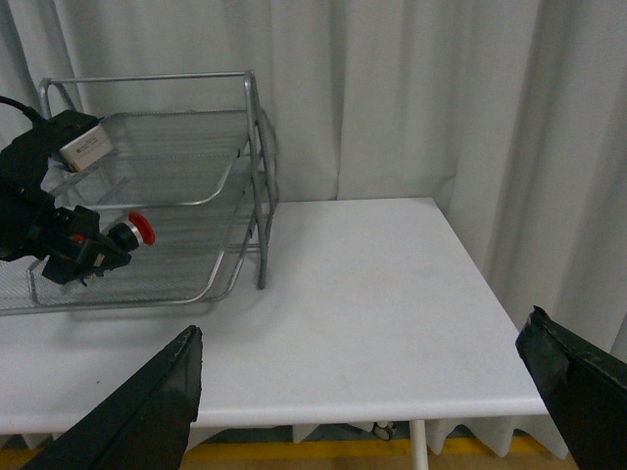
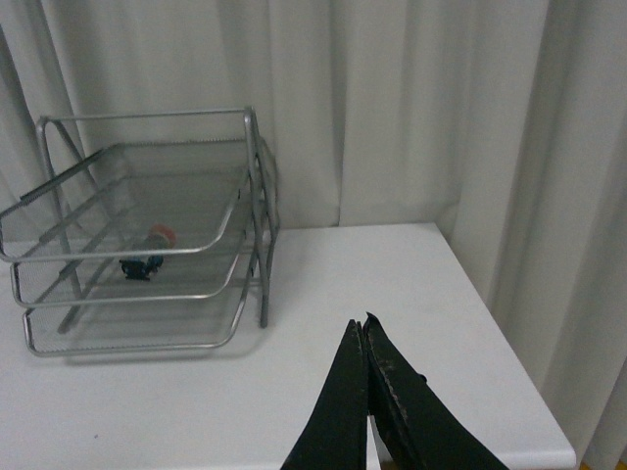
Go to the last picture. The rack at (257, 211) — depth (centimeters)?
54.4 cm or so.
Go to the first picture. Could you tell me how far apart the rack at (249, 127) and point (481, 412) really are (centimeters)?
That's roughly 44.0 cm.
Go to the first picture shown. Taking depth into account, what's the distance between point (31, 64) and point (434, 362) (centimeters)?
I'd say 71.1 cm.
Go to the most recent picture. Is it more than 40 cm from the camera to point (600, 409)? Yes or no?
yes
